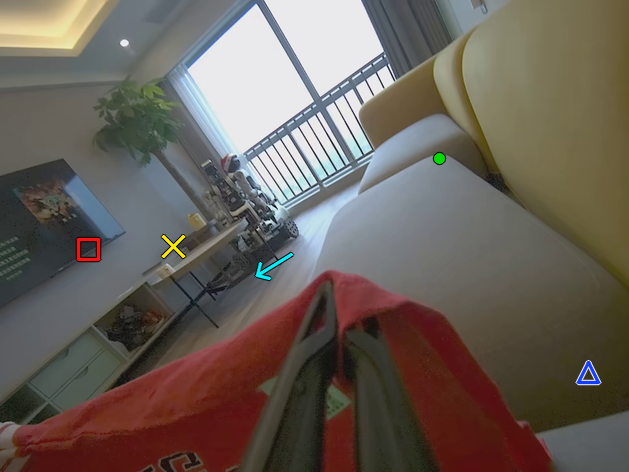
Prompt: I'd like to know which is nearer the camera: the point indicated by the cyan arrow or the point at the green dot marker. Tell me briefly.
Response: The point at the green dot marker is nearer.

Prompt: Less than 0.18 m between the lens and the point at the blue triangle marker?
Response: No.

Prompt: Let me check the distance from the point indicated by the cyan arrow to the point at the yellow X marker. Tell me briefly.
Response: Approximately 1.03 m.

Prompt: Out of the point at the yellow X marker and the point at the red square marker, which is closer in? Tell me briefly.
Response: The point at the red square marker is the nearer one.

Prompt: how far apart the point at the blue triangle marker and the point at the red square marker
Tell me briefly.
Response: About 2.94 m apart.

